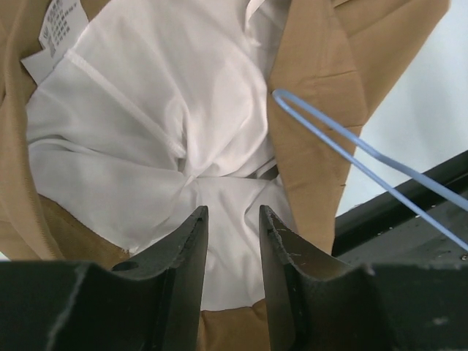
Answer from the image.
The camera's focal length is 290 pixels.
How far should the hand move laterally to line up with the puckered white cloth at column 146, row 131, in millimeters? 52 mm left
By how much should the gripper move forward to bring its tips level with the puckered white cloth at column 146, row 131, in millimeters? 50 mm
